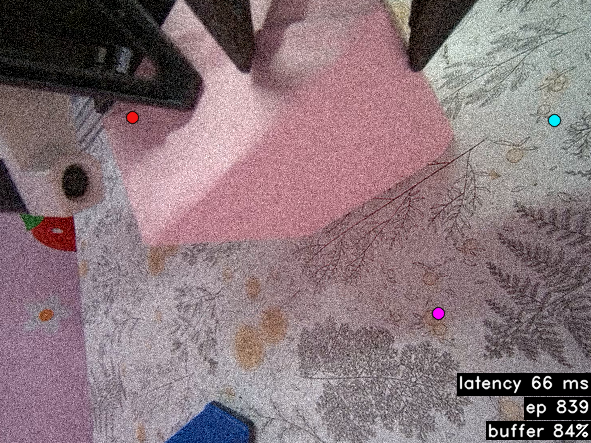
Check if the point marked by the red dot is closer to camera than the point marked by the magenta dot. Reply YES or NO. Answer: YES.
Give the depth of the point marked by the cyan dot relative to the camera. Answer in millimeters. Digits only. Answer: 134
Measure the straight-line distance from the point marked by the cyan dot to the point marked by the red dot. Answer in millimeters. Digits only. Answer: 225
